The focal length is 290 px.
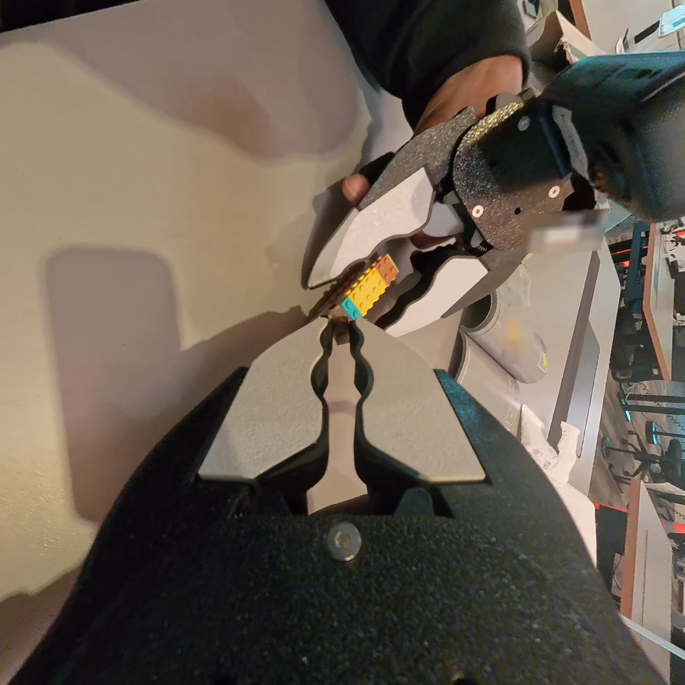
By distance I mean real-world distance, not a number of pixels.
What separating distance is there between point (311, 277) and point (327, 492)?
14.6 centimetres

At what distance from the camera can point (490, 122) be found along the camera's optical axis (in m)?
0.143

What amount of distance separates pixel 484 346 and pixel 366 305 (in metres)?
0.182

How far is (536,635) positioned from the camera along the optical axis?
0.040m

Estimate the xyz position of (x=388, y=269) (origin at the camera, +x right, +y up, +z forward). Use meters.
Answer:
(0.032, 0.051, 0.201)

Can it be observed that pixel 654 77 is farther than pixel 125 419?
No

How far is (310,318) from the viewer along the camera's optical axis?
198mm

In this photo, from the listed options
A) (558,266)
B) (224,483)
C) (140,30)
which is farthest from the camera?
(558,266)

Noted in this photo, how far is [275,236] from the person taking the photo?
18.9cm

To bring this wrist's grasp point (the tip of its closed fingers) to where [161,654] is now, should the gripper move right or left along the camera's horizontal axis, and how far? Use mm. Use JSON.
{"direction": "left", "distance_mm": 24}

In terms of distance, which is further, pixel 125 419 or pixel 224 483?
pixel 125 419

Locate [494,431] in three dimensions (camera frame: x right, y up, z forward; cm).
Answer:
(3.9, -2.3, 7.5)

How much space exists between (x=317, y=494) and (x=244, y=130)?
24.0 cm

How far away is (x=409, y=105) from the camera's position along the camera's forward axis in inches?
8.87

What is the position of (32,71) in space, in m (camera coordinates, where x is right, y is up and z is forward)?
(-0.136, 0.119, 0.126)

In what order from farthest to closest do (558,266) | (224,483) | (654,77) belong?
(558,266) → (654,77) → (224,483)

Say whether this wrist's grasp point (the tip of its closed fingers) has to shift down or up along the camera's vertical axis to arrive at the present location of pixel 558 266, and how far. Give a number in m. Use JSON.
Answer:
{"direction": "up", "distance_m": 0.119}

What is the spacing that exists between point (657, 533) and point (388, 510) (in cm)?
201.1

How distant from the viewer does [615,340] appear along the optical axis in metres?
2.179

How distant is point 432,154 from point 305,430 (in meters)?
0.156

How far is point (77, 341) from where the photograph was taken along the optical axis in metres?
0.128

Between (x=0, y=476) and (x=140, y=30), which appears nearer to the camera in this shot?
(x=0, y=476)

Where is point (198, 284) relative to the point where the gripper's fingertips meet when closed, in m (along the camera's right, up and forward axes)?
(-0.080, 0.023, 0.015)

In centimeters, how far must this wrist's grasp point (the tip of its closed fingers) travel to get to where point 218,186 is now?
11.3

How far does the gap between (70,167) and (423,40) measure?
228mm

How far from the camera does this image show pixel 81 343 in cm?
12.9

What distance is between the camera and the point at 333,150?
222 mm
